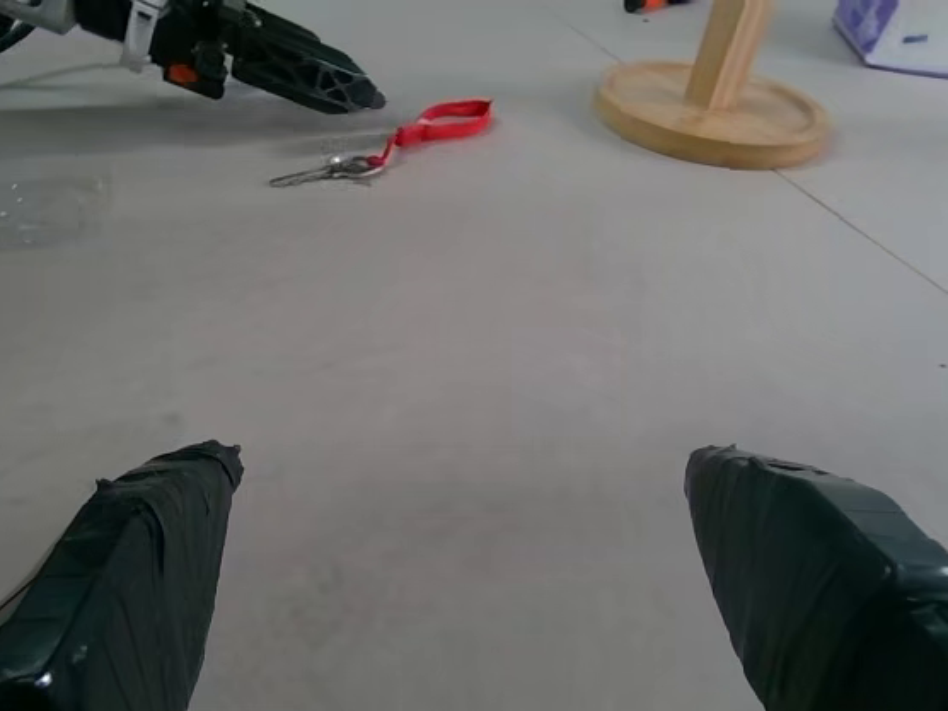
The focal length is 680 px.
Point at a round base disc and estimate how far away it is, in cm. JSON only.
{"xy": [774, 128], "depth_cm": 35.7}
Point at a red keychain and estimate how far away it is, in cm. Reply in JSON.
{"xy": [473, 115], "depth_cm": 36.0}
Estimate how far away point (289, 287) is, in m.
0.25
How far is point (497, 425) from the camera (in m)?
0.21
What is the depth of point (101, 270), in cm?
25.3
